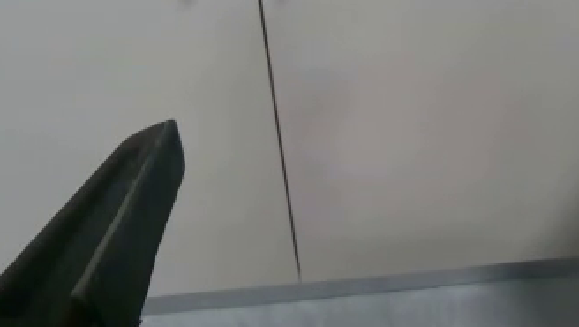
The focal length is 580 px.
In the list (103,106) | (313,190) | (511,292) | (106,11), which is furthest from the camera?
(511,292)

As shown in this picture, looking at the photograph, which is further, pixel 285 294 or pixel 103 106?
pixel 285 294

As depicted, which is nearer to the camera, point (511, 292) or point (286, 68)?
point (286, 68)

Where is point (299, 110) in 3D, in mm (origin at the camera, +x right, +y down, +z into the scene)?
(12, -52, 568)

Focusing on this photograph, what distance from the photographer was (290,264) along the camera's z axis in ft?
2.388

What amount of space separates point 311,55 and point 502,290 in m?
0.530

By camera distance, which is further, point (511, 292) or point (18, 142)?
point (511, 292)

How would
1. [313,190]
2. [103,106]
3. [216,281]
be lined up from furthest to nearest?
[216,281] → [313,190] → [103,106]

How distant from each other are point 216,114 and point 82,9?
5.79 inches

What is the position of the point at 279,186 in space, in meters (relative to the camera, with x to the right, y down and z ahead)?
(-0.008, 0.025, 0.635)

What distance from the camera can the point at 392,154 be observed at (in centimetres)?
60.9

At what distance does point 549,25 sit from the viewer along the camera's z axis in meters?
0.512

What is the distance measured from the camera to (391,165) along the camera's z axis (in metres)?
0.621

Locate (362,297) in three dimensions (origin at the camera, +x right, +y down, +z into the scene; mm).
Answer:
(113, 202, 863)

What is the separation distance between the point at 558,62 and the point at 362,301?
47.1 cm

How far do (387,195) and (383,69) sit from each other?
0.169m

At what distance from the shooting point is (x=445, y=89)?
555 millimetres

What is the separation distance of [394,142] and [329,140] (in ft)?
0.226

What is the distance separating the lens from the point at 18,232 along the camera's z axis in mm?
655

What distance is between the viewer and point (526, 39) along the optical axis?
522mm

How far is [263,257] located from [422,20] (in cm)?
35.4

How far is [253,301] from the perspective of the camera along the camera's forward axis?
34.28 inches

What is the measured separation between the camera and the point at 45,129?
0.565 metres
